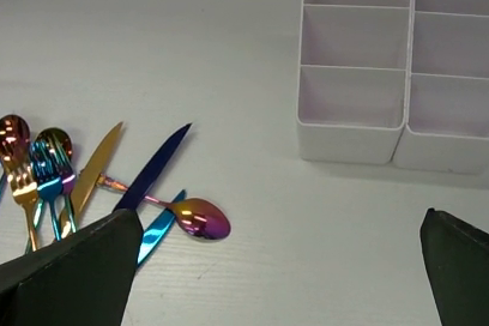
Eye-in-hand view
How far should the end effector advance along its axis to be level with the white compartment tray at pixel (349,138)?
(1) 40.1 cm
(2) 20.7 cm
2
Looking at the image, is the white compartment tray at pixel (349,138) situated on the gripper's left or right?
(1) right
(2) left
1
